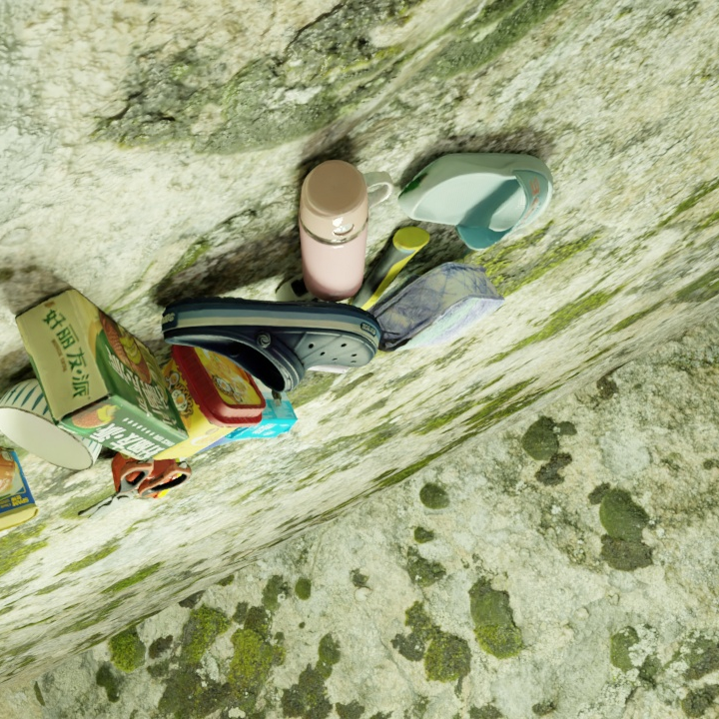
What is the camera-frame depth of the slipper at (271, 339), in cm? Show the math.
Edges: (164, 339), (378, 349)
Real size across the line of sight ≈ 22.6 cm
Size in pixels = √((378 - 164)² + (349 - 339)²) = 214 px
Focal length ≈ 920 px
Depth = focal length · real size / size in pixels = 920 · 22.6 / 214 = 97.2 cm
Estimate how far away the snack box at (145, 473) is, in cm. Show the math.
Edges: (111, 468), (189, 476)
Real size across the line of sight ≈ 11.4 cm
Size in pixels = √((189 - 111)² + (476 - 468)²) = 78 px
Depth = focal length · real size / size in pixels = 920 · 11.4 / 78 = 134.5 cm
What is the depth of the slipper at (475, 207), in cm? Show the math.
Edges: (398, 196), (552, 196)
Real size across the line of sight ≈ 16.4 cm
Size in pixels = 552 - 398 = 154 px
Depth = focal length · real size / size in pixels = 920 · 16.4 / 154 = 98.0 cm
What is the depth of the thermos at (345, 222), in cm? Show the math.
Edges: (354, 165), (311, 295)
Real size across the line of sight ≈ 13.1 cm
Size in pixels = √((354 - 311)² + (295 - 165)²) = 137 px
Depth = focal length · real size / size in pixels = 920 · 13.1 / 137 = 88.0 cm
